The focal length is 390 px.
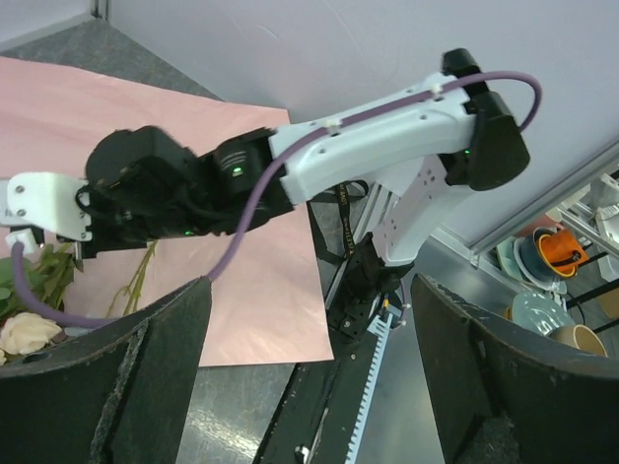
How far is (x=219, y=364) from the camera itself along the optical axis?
1.734ft

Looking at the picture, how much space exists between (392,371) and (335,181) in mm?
419

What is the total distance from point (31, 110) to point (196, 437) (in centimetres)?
57.1

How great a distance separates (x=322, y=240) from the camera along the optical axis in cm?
74.3

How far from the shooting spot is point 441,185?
1.437 ft

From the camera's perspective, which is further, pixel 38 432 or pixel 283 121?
pixel 283 121

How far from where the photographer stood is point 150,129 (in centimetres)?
30.8

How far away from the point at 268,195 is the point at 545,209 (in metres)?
0.684

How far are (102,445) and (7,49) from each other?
33.75 inches

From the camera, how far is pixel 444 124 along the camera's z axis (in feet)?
1.106

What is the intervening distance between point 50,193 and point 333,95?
608 millimetres

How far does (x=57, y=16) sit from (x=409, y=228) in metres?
0.810

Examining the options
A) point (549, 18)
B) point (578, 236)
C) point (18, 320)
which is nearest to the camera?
point (18, 320)

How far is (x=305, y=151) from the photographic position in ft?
1.124

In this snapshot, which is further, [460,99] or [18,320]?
[18,320]

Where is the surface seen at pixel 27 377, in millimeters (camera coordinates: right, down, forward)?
(-40, 21, 55)

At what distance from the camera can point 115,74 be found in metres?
0.755

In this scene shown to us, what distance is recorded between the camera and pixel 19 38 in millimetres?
702

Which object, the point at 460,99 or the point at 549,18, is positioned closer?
the point at 460,99

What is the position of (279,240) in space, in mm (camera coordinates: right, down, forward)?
(-53, 16, 685)

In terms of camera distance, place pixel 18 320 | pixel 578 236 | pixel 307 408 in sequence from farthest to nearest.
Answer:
pixel 578 236
pixel 307 408
pixel 18 320

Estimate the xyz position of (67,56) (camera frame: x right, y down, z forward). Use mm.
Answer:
(-458, -332, 727)

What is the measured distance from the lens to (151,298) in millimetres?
541
